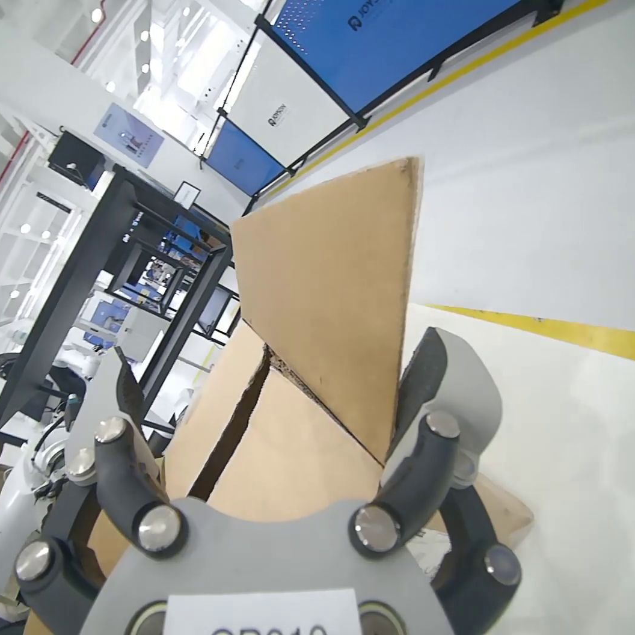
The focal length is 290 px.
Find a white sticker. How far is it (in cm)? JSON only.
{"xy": [307, 611], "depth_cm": 4.6}
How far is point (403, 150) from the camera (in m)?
1.814
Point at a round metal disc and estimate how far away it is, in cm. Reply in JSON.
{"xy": [377, 530], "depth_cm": 5.6}
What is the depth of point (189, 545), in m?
0.056
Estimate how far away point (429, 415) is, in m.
0.073
